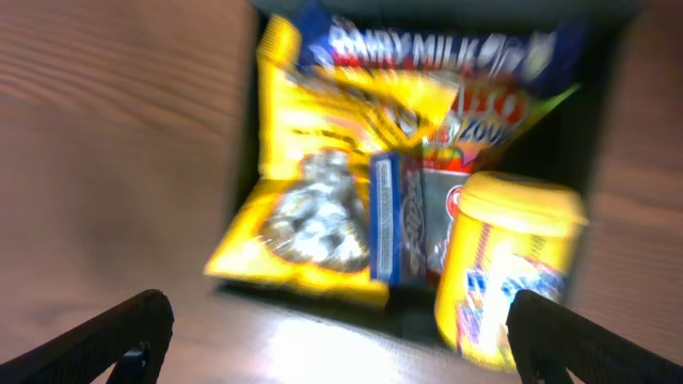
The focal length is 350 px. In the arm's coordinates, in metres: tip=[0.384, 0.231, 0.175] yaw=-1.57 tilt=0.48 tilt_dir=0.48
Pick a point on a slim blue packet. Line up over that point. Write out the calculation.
Slim blue packet: pixel (386, 218)
Where the gripper would land: (382, 250)
Gap right in the image ≈ 0.001 m
Gap up in the image ≈ 0.019 m
Image right, in the arm's axes = (cos(yaw), sin(yaw)) = (cos(-1.57), sin(-1.57)) = (0.001, -1.000)
Image up, in the arm's axes = (-sin(yaw), cos(yaw)) = (1.000, 0.001)
Move = gap right × image right + gap up × image up = 0.001 × (0.001, -1.000) + 0.019 × (1.000, 0.001) = (0.019, -0.001) m
Target = tip + move = (0.384, 0.231) + (0.019, -0.001) = (0.403, 0.230) m
Length of the move = √(0.019² + (-0.001)²) = 0.019 m
Lined up already (within 0.02 m)? 0.019 < 0.02, so yes
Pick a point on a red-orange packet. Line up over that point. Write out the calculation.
Red-orange packet: pixel (469, 117)
Where the gripper would land: (382, 250)
Gap right in the image ≈ 0.048 m
Gap up in the image ≈ 0.079 m
Image right, in the arm's axes = (cos(yaw), sin(yaw)) = (cos(-1.57), sin(-1.57)) = (0.001, -1.000)
Image up, in the arm's axes = (-sin(yaw), cos(yaw)) = (1.000, 0.001)
Move = gap right × image right + gap up × image up = 0.048 × (0.001, -1.000) + 0.079 × (1.000, 0.001) = (0.079, -0.048) m
Target = tip + move = (0.384, 0.231) + (0.079, -0.048) = (0.463, 0.183) m
Length of the move = √(0.079² + (-0.048)²) = 0.092 m
Lined up already (within 0.02 m)? 0.092 ≥ 0.02, so no
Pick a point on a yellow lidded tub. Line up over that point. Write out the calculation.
Yellow lidded tub: pixel (512, 266)
Where the gripper would land: (382, 250)
Gap right in the image ≈ 0.065 m
Gap up in the image ≈ -0.001 m
Image right, in the arm's axes = (cos(yaw), sin(yaw)) = (cos(-1.57), sin(-1.57)) = (0.001, -1.000)
Image up, in the arm's axes = (-sin(yaw), cos(yaw)) = (1.000, 0.001)
Move = gap right × image right + gap up × image up = 0.065 × (0.001, -1.000) + (-0.001) × (1.000, 0.001) = (-0.001, -0.065) m
Target = tip + move = (0.384, 0.231) + (-0.001, -0.065) = (0.383, 0.166) m
Length of the move = √((-0.001)² + (-0.065)²) = 0.065 m
Lined up already (within 0.02 m)? 0.065 ≥ 0.02, so no
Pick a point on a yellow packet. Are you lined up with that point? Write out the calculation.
Yellow packet: pixel (310, 213)
Where the gripper would land: (382, 250)
Gap right in the image ≈ -0.043 m
Gap up in the image ≈ 0.021 m
Image right, in the arm's axes = (cos(yaw), sin(yaw)) = (cos(-1.57), sin(-1.57)) = (0.001, -1.000)
Image up, in the arm's axes = (-sin(yaw), cos(yaw)) = (1.000, 0.001)
Move = gap right × image right + gap up × image up = -0.043 × (0.001, -1.000) + 0.021 × (1.000, 0.001) = (0.021, 0.043) m
Target = tip + move = (0.384, 0.231) + (0.021, 0.043) = (0.405, 0.274) m
Length of the move = √(0.021² + 0.043²) = 0.048 m
Lined up (within 0.02 m)? 0.048 ≥ 0.02, so no
